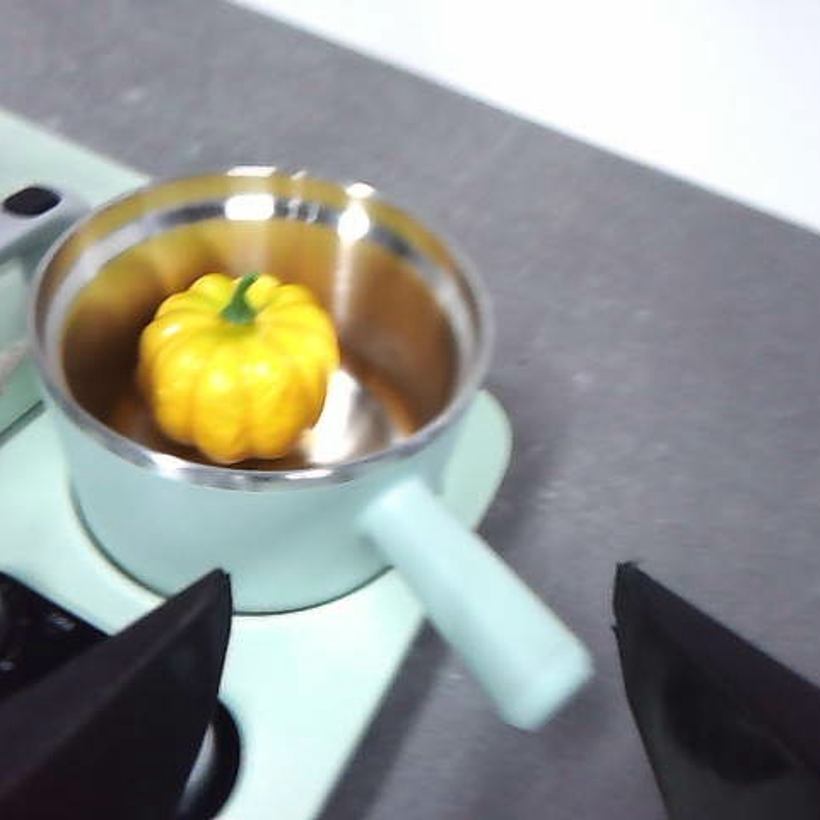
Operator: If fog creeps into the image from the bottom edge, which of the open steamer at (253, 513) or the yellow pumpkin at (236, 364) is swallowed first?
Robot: the open steamer
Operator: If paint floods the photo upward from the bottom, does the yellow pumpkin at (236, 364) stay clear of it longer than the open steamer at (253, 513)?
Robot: yes
